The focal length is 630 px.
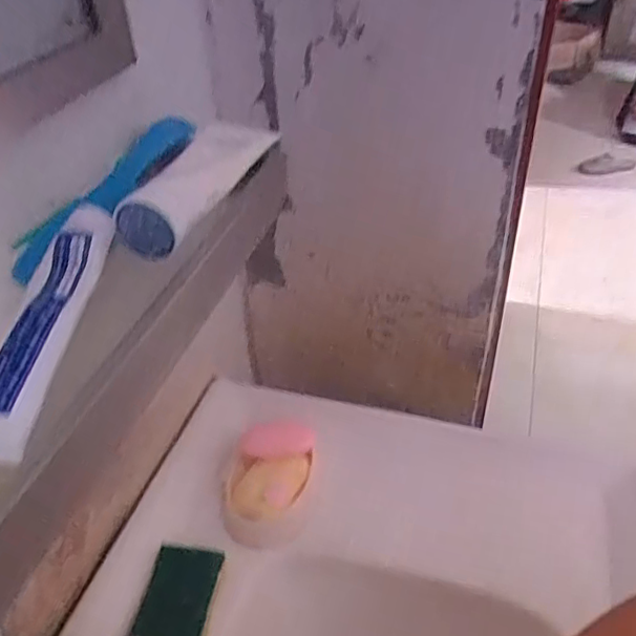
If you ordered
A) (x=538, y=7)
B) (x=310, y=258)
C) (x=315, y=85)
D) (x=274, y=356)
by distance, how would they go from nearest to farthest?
(x=538, y=7) → (x=315, y=85) → (x=310, y=258) → (x=274, y=356)

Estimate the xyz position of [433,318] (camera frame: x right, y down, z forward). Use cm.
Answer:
(12.9, 0.1, 69.8)

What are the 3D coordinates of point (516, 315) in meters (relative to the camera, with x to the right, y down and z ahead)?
(0.600, -0.008, 1.893)

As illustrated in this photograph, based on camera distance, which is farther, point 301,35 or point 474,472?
point 474,472

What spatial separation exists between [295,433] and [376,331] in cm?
16.3

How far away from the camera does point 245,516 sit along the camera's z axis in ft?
1.95

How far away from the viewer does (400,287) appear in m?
0.68

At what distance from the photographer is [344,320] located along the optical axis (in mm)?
742

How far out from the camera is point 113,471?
56.5 cm

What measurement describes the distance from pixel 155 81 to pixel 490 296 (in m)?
0.39

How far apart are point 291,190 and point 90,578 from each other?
1.339ft

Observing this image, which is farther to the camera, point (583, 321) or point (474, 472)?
point (583, 321)

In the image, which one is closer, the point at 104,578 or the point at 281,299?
the point at 104,578

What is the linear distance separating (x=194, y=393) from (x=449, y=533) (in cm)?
30.8

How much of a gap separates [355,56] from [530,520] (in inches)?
18.78

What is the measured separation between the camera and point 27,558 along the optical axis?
18.81 inches

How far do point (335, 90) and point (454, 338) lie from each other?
30.4 centimetres

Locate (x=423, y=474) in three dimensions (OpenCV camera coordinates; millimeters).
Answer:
(111, 166, 663)

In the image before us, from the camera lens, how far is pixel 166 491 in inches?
23.94

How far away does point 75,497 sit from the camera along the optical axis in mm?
523

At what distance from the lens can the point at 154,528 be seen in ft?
1.89

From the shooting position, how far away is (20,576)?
0.47 metres

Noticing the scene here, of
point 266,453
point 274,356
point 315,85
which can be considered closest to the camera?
point 315,85
